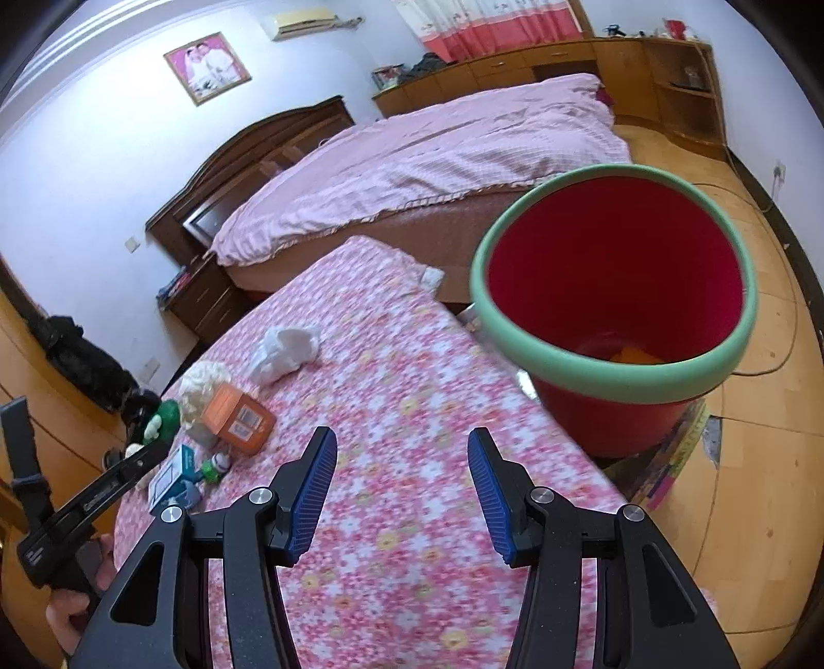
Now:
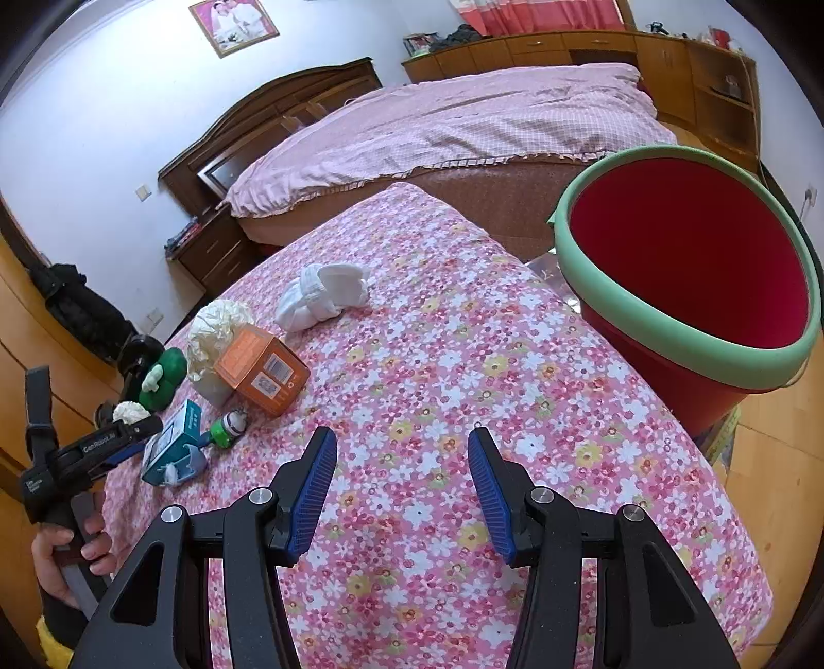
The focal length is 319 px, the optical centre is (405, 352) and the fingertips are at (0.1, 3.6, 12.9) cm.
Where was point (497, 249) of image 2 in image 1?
[423, 300]
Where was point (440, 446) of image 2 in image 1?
[366, 472]
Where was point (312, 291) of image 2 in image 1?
[274, 351]
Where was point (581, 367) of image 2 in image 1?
[478, 402]
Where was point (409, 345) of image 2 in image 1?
[347, 392]
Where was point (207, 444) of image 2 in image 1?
[200, 480]
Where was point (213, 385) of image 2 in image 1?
[202, 432]
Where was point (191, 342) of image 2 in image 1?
[181, 398]
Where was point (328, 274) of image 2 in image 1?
[286, 335]
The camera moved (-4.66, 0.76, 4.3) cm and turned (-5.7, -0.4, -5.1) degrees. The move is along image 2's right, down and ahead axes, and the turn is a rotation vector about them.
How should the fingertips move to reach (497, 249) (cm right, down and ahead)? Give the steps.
Same point in image 1: (423, 300)
Lens distortion: too large to triangulate
Depth ≈ 22.6 cm
Right of the camera ≈ 7.0 cm
Down from the camera ≈ -7.8 cm
Offset = (right, down, depth) - fingertips = (7.0, -7.8, 22.6) - (0.1, 3.6, 12.9) = (6.9, -11.4, 9.7) cm
Between the fingers? no
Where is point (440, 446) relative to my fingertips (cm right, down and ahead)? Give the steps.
Same point in image 1: (366, 472)
Lens distortion: too large to triangulate
Depth ≈ 15.3 cm
Right of the camera ≈ 1.8 cm
Down from the camera ≈ 4.7 cm
Offset = (right, down, depth) - fingertips = (1.8, 4.7, 15.3) - (0.1, 3.6, 12.9) = (1.7, 1.1, 2.4) cm
Between the fingers? no
